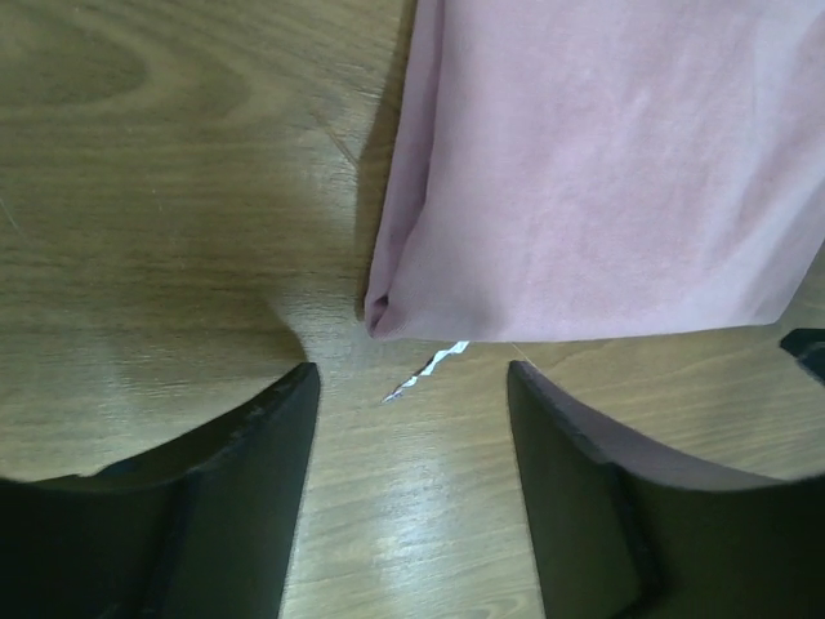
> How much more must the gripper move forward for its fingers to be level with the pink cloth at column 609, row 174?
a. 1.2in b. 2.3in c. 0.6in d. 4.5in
b
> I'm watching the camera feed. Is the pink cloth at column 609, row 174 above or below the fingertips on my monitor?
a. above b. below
a
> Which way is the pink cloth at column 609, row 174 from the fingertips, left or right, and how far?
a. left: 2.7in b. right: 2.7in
b
